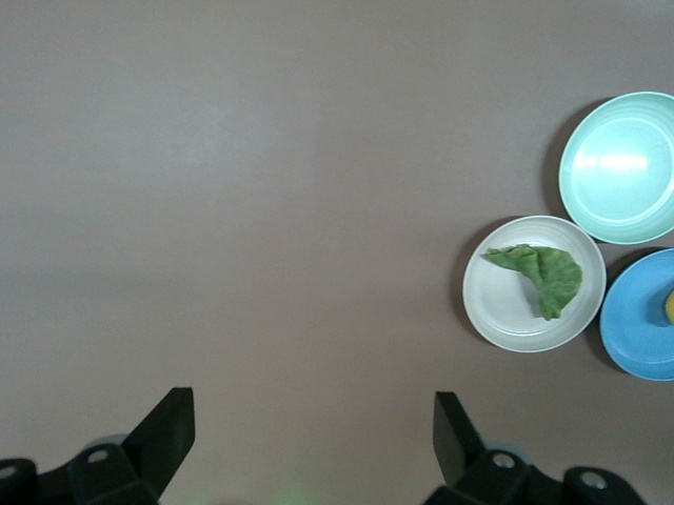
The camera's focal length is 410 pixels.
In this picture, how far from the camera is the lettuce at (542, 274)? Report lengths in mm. 569 millimeters.
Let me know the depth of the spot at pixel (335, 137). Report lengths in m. 0.559 meters.
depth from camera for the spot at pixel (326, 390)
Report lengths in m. 0.630 meters.
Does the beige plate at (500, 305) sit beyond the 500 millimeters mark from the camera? Yes.
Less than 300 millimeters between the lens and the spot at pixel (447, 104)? No.
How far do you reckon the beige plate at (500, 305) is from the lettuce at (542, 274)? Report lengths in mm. 73 millimeters.
